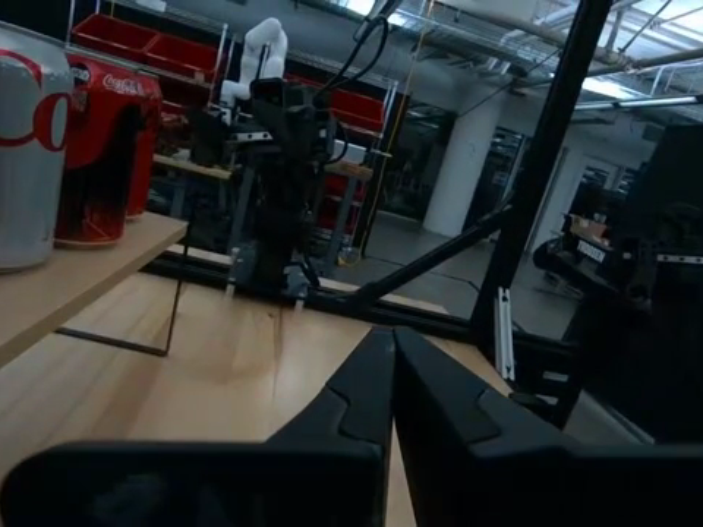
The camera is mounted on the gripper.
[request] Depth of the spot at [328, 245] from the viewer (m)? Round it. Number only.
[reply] 3.42
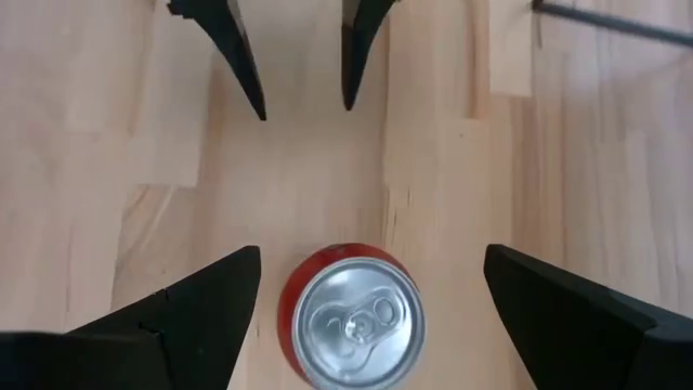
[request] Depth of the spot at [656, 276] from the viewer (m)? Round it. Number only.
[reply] 0.31
